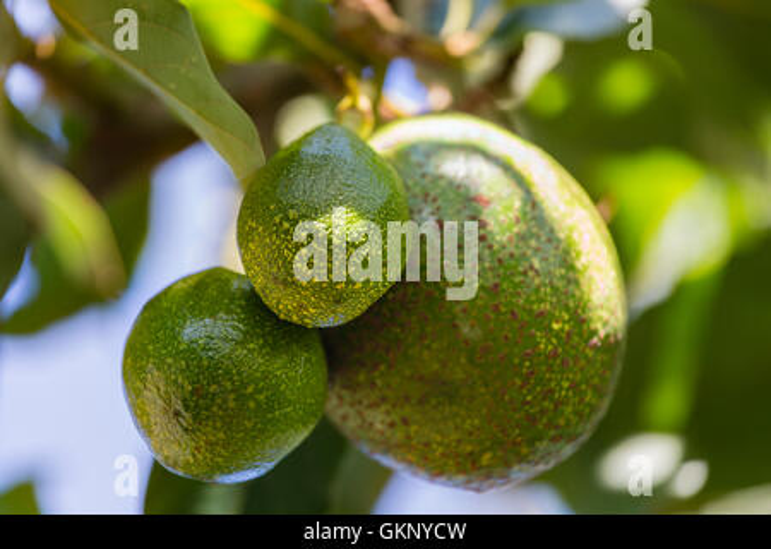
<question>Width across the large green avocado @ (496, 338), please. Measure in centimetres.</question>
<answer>8.0 cm</answer>
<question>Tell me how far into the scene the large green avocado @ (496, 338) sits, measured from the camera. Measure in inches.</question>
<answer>13.7 in</answer>
